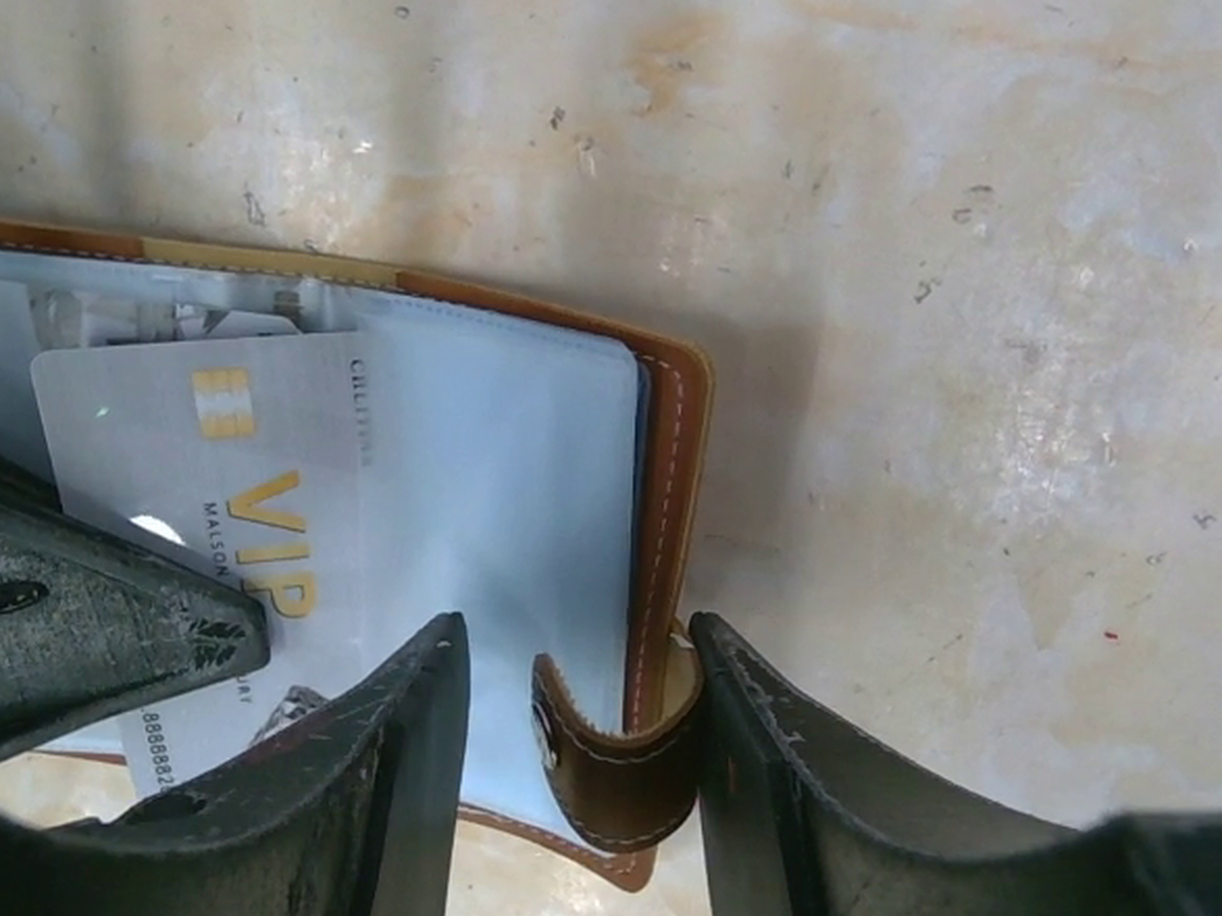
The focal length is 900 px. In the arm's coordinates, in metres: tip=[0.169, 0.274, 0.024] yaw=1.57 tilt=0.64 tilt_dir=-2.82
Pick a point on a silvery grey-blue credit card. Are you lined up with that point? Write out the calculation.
Silvery grey-blue credit card: pixel (219, 469)
Going straight down, the gripper lands at: (578, 629)
Offset right in the image: about -0.059 m
Offset up in the image: about 0.025 m
Image right, in the arm's axes = (cos(yaw), sin(yaw)) = (cos(1.57), sin(1.57)) = (0.001, 1.000)
Image up, in the arm's axes = (-sin(yaw), cos(yaw)) = (-1.000, 0.001)
Move = offset right * image right + offset up * image up = -0.059 * (0.001, 1.000) + 0.025 * (-1.000, 0.001) = (-0.025, -0.059) m
Target = tip + move = (0.169, 0.274) + (-0.025, -0.059) = (0.144, 0.215) m
Distance to move = sqrt((-0.025)^2 + (-0.059)^2) = 0.064 m
Lined up (within 0.02 m)? 0.064 >= 0.02, so no
